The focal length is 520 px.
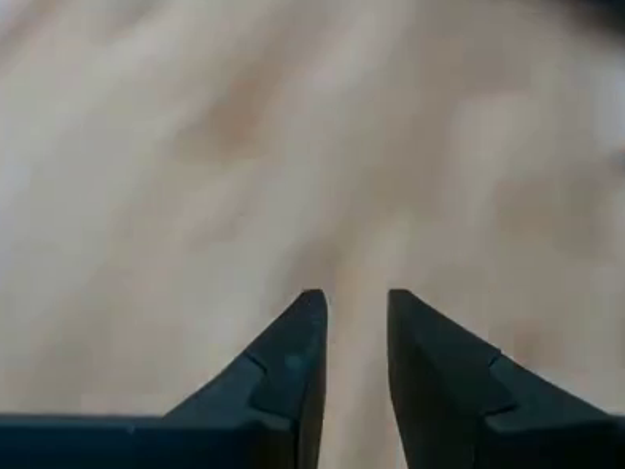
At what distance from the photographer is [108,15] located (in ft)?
0.958

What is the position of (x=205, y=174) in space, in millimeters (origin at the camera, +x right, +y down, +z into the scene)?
(-57, -33, 276)

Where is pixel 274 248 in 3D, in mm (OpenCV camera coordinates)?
(-20, 8, 275)

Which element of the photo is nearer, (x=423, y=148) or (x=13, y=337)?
(x=13, y=337)

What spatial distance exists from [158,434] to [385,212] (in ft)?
0.925

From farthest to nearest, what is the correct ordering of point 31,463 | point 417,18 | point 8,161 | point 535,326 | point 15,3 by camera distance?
point 417,18, point 535,326, point 15,3, point 8,161, point 31,463

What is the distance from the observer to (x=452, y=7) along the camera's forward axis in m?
0.412

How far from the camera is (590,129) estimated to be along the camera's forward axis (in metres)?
0.417

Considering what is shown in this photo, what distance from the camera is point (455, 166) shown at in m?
0.346

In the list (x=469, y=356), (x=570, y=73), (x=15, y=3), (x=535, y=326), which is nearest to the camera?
(x=469, y=356)

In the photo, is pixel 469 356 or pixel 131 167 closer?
pixel 469 356

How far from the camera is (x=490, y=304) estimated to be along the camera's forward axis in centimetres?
31.3

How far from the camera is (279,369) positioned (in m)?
0.069

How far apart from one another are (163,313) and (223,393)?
189 mm

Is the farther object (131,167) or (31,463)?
(131,167)

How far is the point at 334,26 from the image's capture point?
13.97 inches

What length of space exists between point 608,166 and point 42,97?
1.322 feet

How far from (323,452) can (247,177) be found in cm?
14.7

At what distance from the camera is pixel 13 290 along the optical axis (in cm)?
22.2

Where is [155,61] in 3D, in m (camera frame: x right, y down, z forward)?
(-0.090, -0.099, 0.292)

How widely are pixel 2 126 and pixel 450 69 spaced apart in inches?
11.67

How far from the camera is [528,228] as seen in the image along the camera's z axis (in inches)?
13.75

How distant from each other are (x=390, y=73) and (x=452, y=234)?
12.2cm
